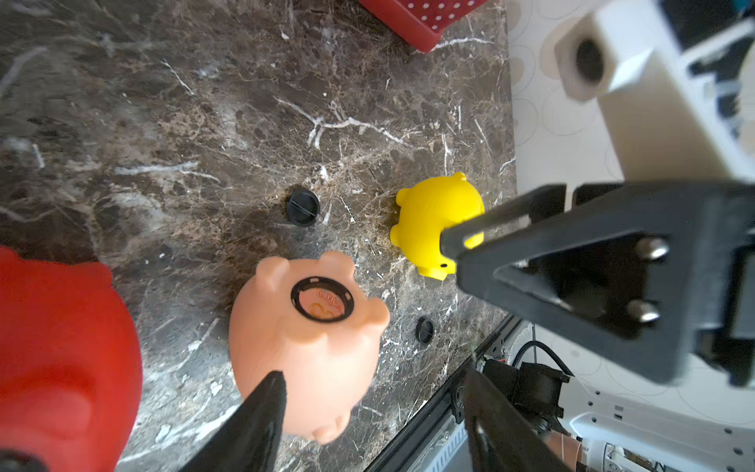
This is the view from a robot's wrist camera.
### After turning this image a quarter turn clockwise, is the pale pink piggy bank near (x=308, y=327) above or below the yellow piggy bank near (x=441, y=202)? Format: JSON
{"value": "above"}

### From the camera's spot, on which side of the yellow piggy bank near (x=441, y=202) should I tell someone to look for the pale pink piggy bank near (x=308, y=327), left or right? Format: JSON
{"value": "left"}

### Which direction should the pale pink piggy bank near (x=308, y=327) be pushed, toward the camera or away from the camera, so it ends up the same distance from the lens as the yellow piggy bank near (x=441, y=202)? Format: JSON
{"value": "away from the camera"}

